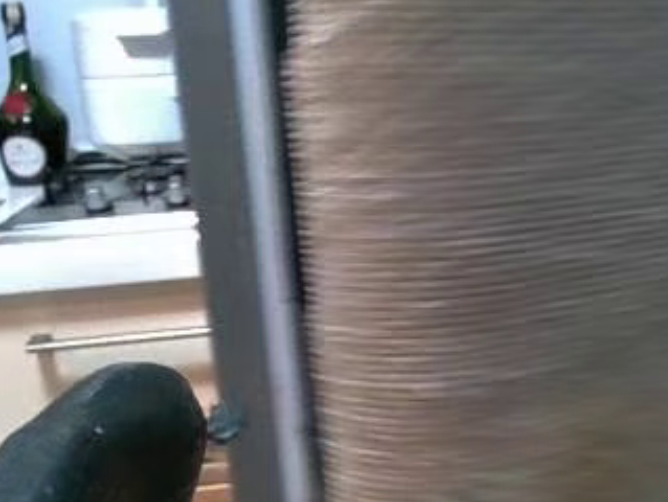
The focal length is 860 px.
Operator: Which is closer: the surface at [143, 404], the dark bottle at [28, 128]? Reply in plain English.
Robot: Of the surface at [143, 404] and the dark bottle at [28, 128], the one in front from the camera's view is the surface at [143, 404].
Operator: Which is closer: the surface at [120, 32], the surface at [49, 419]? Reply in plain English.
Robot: Of the surface at [120, 32] and the surface at [49, 419], the one in front from the camera's view is the surface at [49, 419].
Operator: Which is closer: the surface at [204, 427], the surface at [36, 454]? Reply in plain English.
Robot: Of the surface at [204, 427] and the surface at [36, 454], the one in front from the camera's view is the surface at [36, 454].
